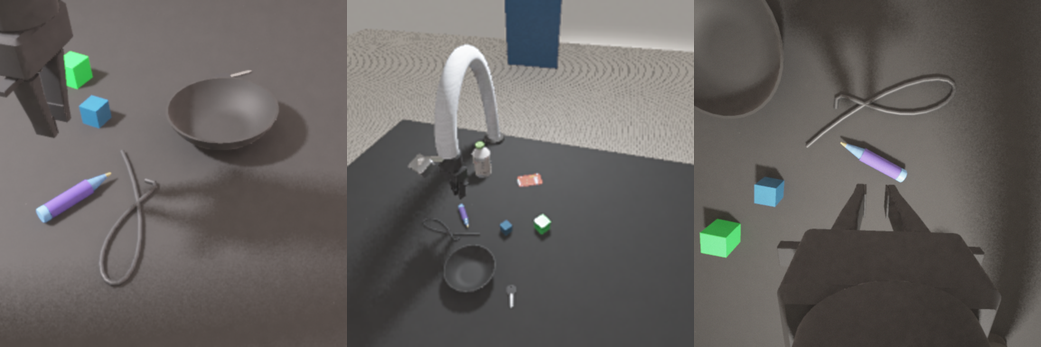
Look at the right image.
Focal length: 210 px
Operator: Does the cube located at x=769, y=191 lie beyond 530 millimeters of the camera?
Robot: No
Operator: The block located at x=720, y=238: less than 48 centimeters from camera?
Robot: Yes
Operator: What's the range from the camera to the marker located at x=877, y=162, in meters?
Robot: 0.264 meters
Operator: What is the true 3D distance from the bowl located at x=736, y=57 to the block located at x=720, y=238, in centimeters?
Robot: 23.5 centimeters
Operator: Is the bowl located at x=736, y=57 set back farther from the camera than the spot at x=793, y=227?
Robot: No
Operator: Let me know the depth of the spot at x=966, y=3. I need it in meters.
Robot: 0.218 meters
